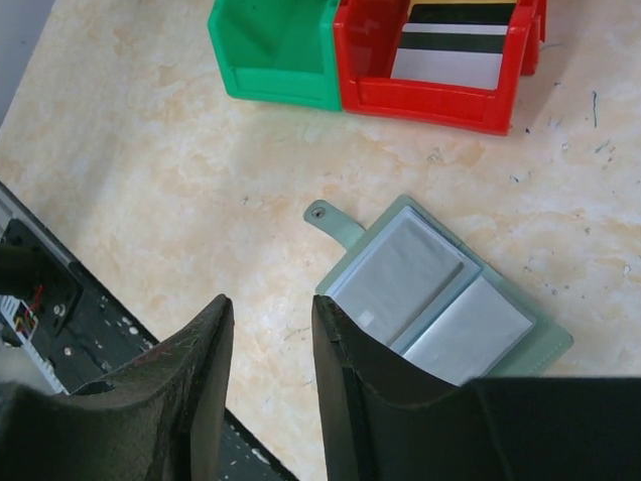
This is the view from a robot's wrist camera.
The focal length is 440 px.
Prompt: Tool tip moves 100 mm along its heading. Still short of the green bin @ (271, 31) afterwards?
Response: yes

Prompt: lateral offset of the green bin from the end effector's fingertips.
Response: 8 mm to the left to line up with the green bin.

